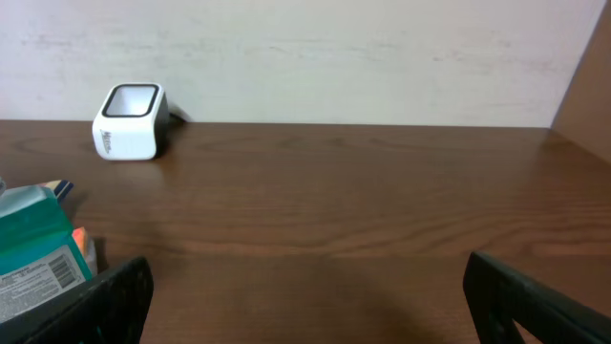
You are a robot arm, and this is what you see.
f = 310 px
<question>how far ahead along the gripper direction is the pale green packet at 43,266
Round it. Tell me briefly.</question>
<answer>8 cm more.</answer>
<question>Looking at the image, how far left or right of the fingertips is the pale green packet at 43,266? Round it. Tell me briefly.</question>
<answer>My estimate is 16 cm left.</answer>
